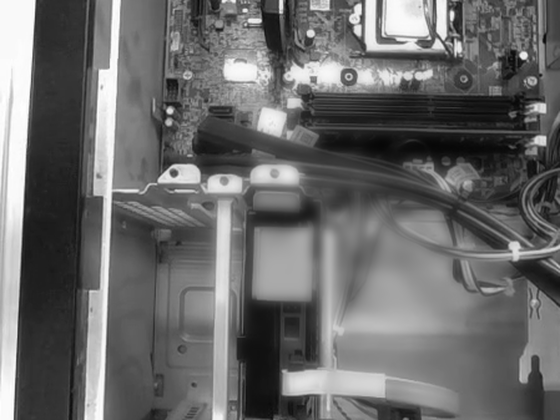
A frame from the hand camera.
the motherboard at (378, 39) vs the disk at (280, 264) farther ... motherboard
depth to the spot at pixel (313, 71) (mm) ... 329
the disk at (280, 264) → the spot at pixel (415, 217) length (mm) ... 182
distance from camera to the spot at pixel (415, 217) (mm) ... 330
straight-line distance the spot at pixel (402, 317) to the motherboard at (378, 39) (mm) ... 182
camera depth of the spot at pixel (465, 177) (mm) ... 306
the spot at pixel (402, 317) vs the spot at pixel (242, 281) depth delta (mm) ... 144
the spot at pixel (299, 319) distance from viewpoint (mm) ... 176
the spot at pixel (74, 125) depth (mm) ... 163
